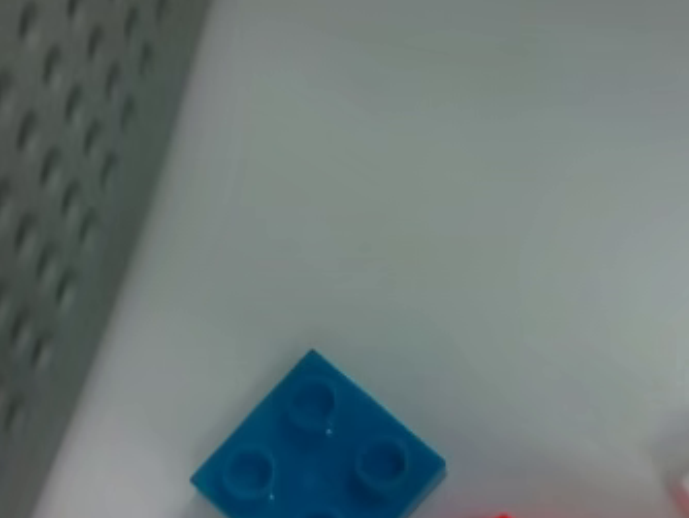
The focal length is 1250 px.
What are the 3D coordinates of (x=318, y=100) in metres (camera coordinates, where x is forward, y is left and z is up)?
(0.243, 0.005, 0.031)

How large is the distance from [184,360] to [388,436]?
0.04 m

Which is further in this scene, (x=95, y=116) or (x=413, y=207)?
(x=413, y=207)

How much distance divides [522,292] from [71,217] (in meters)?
0.08

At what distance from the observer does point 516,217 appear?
0.23 meters

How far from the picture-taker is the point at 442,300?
227mm

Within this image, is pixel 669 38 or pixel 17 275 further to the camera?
pixel 669 38

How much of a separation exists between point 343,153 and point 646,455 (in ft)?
0.26

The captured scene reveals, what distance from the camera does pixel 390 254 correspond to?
0.758 feet

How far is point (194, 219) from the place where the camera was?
0.23 metres

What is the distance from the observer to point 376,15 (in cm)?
25.0

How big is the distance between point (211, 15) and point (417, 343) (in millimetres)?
79

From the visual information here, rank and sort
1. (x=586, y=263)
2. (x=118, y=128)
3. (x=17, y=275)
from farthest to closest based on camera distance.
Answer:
(x=586, y=263), (x=118, y=128), (x=17, y=275)

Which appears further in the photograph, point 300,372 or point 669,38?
point 669,38

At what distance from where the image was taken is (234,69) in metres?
0.25

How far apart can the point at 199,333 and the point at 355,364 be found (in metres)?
0.03

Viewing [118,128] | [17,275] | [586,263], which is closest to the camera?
[17,275]

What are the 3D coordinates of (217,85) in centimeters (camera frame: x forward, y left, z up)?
(24.5, 2.4, 3.3)

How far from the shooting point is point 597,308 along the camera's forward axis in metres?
0.23

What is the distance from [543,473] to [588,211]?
50 mm

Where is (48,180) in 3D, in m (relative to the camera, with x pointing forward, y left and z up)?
(0.177, 0.041, 0.011)

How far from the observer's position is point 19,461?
19.2 centimetres

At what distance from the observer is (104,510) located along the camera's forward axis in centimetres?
21.7
